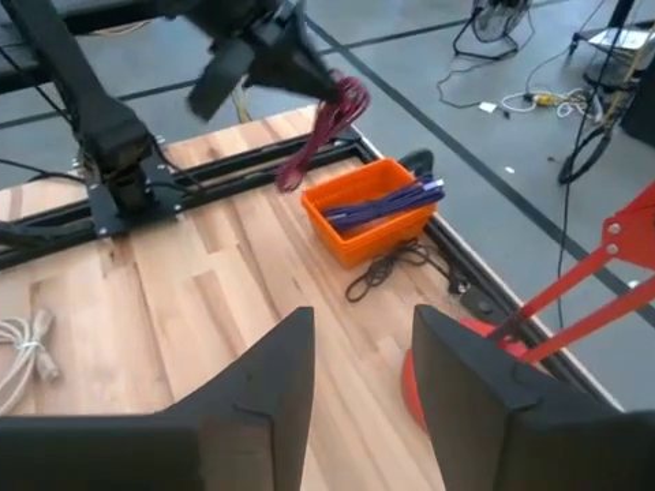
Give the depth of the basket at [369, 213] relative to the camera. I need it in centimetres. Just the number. 58.1
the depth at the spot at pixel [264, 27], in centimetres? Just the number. 32.3
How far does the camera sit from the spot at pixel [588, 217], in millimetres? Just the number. 1871
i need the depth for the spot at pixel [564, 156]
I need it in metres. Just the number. 2.158
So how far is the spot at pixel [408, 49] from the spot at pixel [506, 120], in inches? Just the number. 37.6
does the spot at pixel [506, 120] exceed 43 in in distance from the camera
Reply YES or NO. YES
